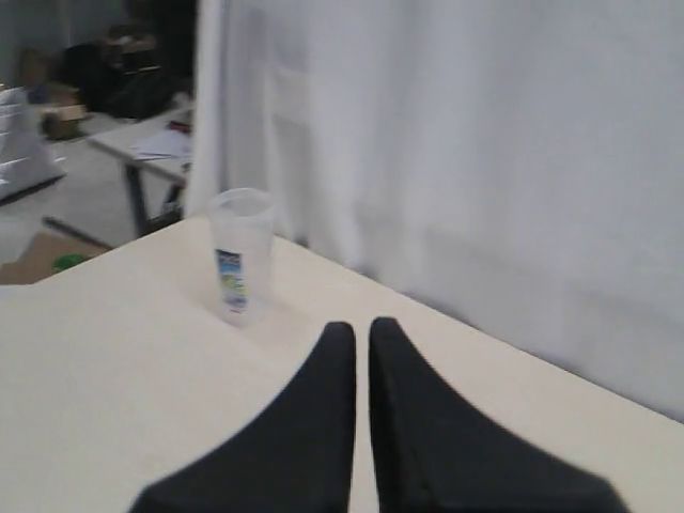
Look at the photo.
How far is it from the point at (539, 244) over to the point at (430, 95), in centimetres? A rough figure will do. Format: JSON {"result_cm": 23}
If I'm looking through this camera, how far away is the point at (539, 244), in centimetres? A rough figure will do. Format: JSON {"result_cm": 65}
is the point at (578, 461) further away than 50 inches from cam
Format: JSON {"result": false}
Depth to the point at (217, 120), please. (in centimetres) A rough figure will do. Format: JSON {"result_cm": 91}
